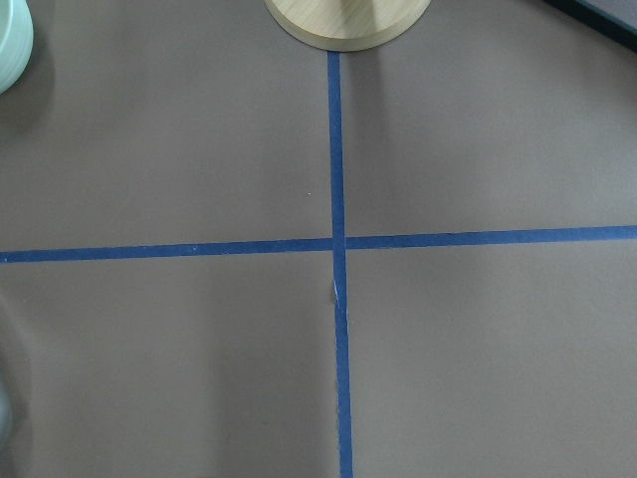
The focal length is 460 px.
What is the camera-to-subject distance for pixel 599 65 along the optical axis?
0.36 metres

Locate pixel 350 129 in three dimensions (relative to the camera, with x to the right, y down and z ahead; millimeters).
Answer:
(25, -88, 375)

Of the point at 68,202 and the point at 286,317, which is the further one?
the point at 68,202

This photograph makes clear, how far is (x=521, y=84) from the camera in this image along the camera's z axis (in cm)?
36.4

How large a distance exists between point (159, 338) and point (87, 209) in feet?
0.42

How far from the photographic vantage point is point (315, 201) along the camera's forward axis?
0.37 metres

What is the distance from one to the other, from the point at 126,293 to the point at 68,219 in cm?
8.3

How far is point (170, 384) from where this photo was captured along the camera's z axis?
1.225 ft

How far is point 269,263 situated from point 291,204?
0.05 metres

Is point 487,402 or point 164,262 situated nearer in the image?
point 487,402

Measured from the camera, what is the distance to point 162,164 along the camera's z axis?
0.39 metres

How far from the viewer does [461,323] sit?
35.4 cm

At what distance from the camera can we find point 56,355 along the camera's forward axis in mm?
385

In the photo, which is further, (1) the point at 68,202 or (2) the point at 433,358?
(1) the point at 68,202

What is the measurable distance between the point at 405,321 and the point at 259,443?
0.493ft

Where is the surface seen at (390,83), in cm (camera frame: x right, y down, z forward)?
(5.8, -12.6, 37.5)

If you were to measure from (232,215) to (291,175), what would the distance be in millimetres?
58

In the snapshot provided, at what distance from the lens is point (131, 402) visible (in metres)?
0.38

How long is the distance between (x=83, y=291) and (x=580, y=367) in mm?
400

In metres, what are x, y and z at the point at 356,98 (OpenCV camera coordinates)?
(0.030, -0.114, 0.376)

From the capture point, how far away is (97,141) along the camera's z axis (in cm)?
39.6
